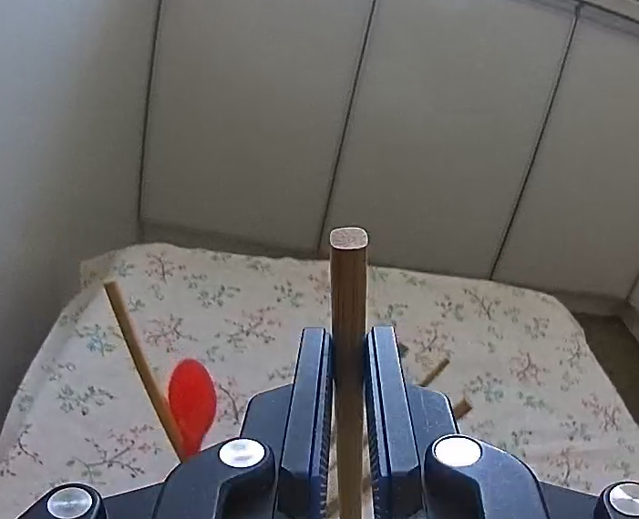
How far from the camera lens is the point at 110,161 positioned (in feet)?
3.036

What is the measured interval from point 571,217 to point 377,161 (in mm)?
467

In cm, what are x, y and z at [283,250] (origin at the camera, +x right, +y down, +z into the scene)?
(-7.7, -1.8, 122.5)

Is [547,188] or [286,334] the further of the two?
[547,188]

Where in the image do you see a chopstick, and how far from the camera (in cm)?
(348,316), 12.4 cm

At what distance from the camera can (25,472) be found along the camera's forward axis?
361mm

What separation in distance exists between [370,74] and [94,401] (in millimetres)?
801

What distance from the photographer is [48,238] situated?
0.717 metres

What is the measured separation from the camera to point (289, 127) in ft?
3.553

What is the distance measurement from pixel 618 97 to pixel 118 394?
1.087 metres

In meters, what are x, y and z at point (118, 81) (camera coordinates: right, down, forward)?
(-0.340, -0.289, 0.861)

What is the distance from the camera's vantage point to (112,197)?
3.208 ft

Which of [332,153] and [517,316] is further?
[332,153]

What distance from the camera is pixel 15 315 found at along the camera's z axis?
63.9cm

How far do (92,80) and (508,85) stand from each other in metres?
0.769

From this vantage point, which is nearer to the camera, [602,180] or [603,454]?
[603,454]

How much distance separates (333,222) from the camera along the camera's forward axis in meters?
1.188

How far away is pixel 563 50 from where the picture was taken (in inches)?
38.94
